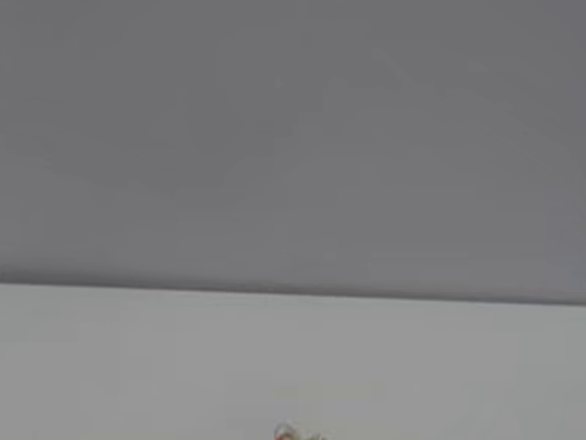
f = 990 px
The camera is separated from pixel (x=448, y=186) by 508 millimeters.
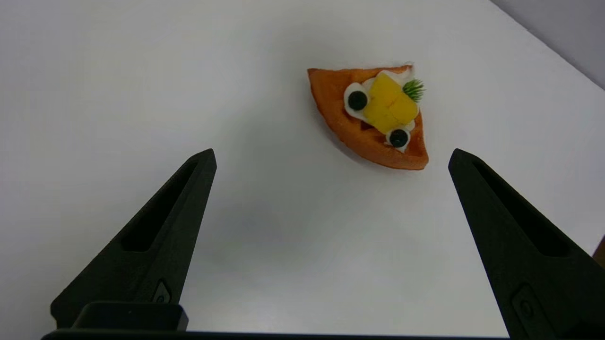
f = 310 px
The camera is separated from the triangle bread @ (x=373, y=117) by 199 millimeters.
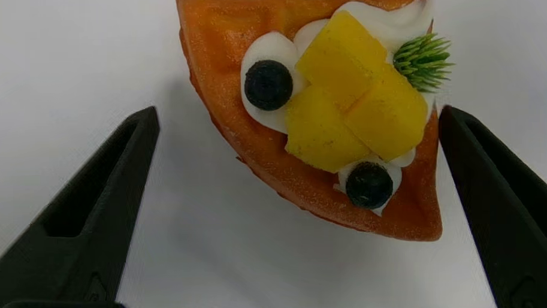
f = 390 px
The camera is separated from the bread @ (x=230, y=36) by 117 millimeters.
